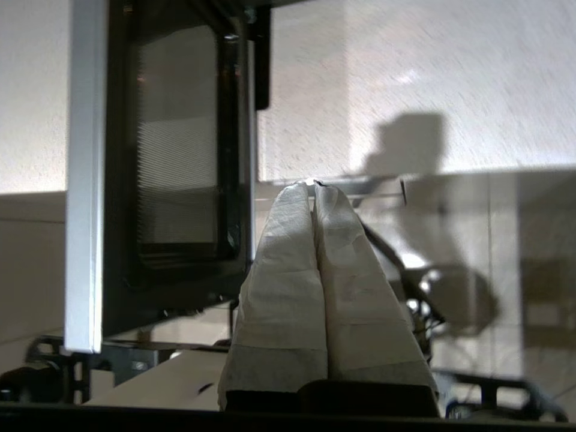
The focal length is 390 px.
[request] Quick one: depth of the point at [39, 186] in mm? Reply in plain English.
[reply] Around 632 millimeters.
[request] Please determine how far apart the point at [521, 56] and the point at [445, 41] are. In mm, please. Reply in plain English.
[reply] Around 84 millimeters, point to point.
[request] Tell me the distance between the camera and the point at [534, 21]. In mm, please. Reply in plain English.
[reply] About 441 millimeters from the camera.
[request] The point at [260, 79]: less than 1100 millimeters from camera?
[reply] yes
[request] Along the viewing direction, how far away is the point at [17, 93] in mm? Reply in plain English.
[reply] Close to 658 millimeters.
